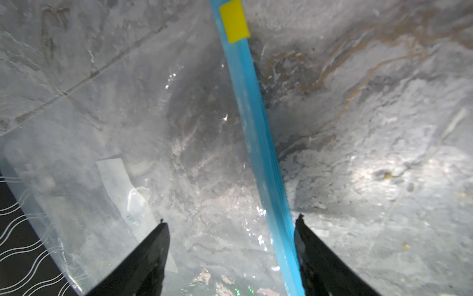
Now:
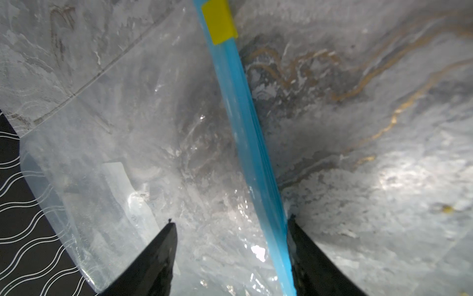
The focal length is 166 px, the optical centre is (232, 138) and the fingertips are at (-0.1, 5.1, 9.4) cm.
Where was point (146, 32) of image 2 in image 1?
[142, 34]
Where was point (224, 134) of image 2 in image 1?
[213, 125]
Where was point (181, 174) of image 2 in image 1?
[173, 165]
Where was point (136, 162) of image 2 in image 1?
[127, 157]
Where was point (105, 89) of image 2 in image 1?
[97, 86]
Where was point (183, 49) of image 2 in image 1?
[177, 50]
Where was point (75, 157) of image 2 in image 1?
[60, 158]
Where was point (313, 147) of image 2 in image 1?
[288, 132]
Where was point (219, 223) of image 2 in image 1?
[209, 210]
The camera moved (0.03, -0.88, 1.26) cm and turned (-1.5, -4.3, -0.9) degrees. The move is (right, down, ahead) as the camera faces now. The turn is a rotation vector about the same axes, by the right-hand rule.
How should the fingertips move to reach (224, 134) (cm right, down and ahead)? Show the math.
In image 1: (213, 125)
Lens distortion: small
Without the rotation = (213, 125) rotated by (1.5, 4.3, 0.9) degrees = (226, 121)
Disparity in y = 121 - 134 = -13 px
Pixels from centre = 121 - 138 = -17 px
Depth = (focal length * move down - pixels from centre * move ahead) / disparity = (166 * (-0.88) - (-17) * 1.26) / (-13) = (-146.08 - (-21.42)) / (-13) = -124.66 / (-13) = 9.6 cm
Right of the camera = (x - centre x) * depth / focal length = (224 - 232) * 9.6 / 166 = -0.5 cm
Down from the camera = (y - centre y) * depth / focal length = (134 - 138) * 9.6 / 166 = -0.2 cm
From the fingertips = (right, down, depth) - fingertips = (-0.5, -0.2, 9.6) - (-0.1, 5.1, 9.4) = (-0.4, -5.3, 0.2) cm
Between the fingers? no
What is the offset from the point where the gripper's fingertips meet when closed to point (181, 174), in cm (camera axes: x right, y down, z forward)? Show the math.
In image 1: (173, 165)
Lens distortion: small, but non-square pixels can throw off triangulation
Depth by eye ~ 12.6 cm
Right of the camera ~ -3.8 cm
Down from the camera ~ 2.5 cm
From the fingertips = (right, down, depth) - fingertips = (-3.8, 2.5, 12.6) - (-0.1, 5.1, 9.4) = (-3.7, -2.6, 3.2) cm
Between the fingers? no
